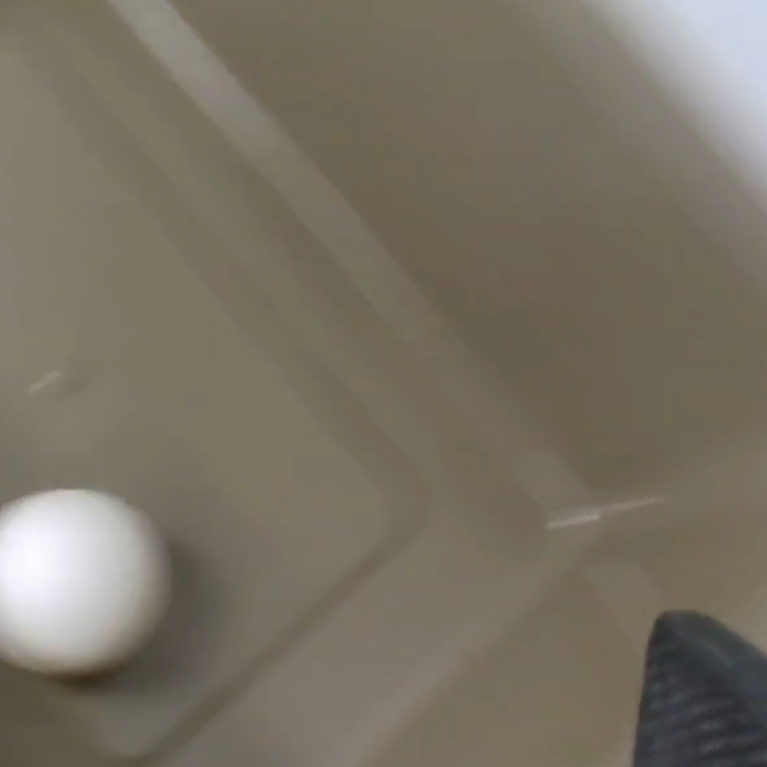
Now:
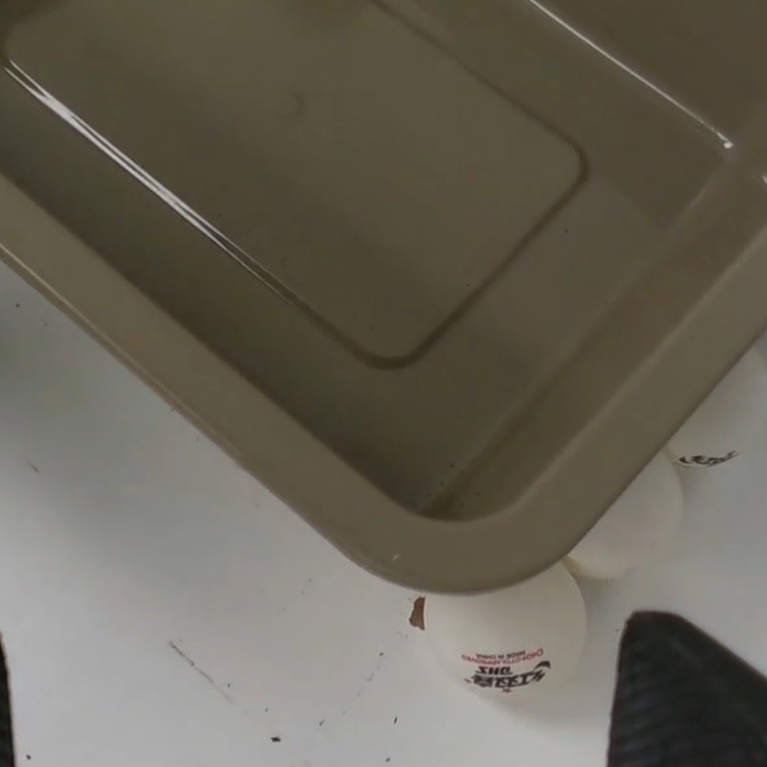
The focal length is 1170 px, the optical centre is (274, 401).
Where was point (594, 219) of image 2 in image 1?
[413, 584]
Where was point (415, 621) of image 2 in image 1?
out of view
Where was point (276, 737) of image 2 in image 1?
out of view
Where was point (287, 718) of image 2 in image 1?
out of view
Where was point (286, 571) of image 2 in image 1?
out of view
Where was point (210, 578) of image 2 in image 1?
out of view
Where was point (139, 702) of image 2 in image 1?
out of view
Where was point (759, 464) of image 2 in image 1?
out of view
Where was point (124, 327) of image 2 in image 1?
out of view
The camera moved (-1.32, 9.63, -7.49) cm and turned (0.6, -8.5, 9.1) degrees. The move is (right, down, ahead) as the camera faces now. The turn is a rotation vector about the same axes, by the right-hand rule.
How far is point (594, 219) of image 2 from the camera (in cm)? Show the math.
Match in image 1: (413, 584)
Lens distortion: small
Without the rotation = (413, 584) rotated by (-0.6, 8.5, -9.1) degrees = (623, 563)
Parallax in y = 563 - 219 = 344 px
Pixels from centre = 563 - 401 = 162 px
Depth = (focal length * move down - pixels from centre * move ahead) / parallax = (1170 * 9.63 - 162 * (-7.49)) / 344 = (11267.1 - (-1213.38)) / 344 = 12480.48 / 344 = 36.3 cm
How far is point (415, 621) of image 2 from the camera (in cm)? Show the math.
Match in image 1: out of view, so can't triangulate
Depth by eye: about 32.2 cm
